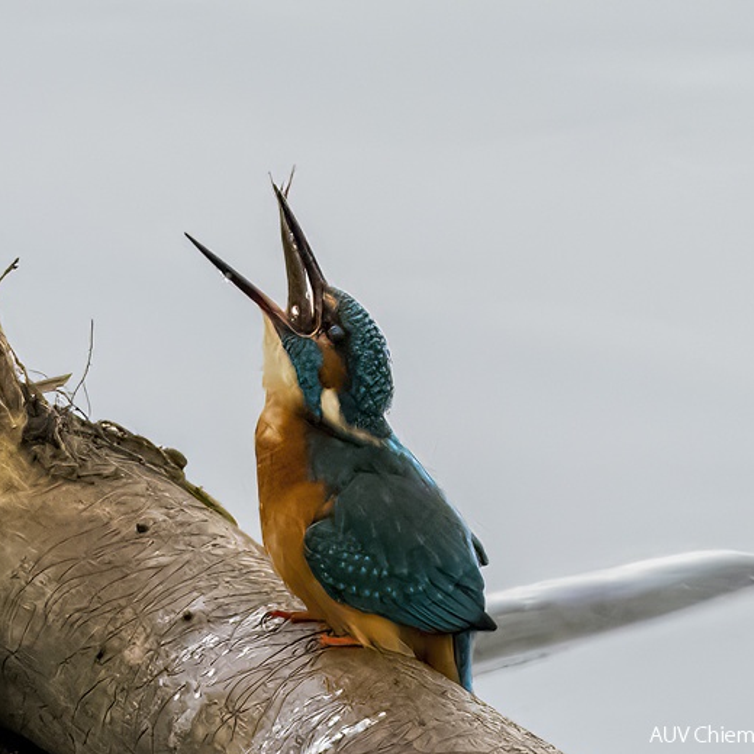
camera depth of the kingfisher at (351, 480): 68.3 centimeters
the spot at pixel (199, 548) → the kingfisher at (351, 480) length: 7.2 centimeters
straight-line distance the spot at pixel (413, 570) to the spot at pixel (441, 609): 1.4 centimeters
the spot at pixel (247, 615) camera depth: 70.4 centimeters
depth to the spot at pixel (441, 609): 67.4 centimeters
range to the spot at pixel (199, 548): 73.4 centimeters
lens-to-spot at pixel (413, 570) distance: 67.1 centimeters
